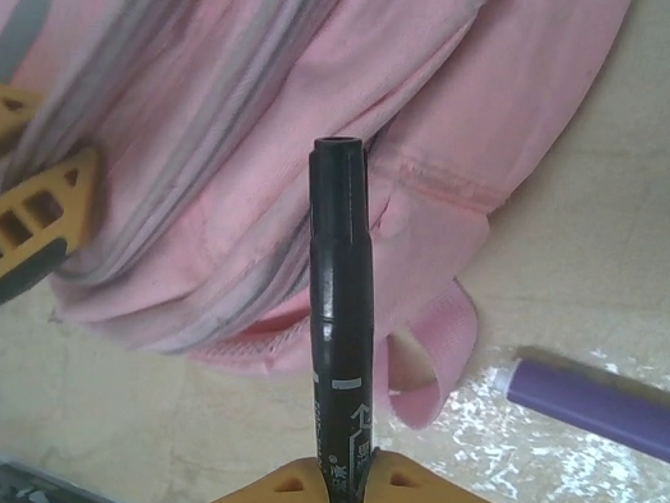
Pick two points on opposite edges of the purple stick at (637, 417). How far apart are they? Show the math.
True size: about 1.4 cm
Endpoints: (628, 444), (644, 400)
Apparent size = sqrt((644 - 628)^2 + (444 - 400)^2) = 47 px
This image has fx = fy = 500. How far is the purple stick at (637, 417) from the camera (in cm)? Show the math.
Distance from the camera = focal length * true size / apparent size = 500 * 1.4 / 47 = 14.9 cm
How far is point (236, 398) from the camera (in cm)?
26.7
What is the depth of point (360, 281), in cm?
6.9
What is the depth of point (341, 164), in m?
0.066
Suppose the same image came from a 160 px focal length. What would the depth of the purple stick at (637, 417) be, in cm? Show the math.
Distance from the camera = focal length * true size / apparent size = 160 * 1.4 / 47 = 4.8 cm
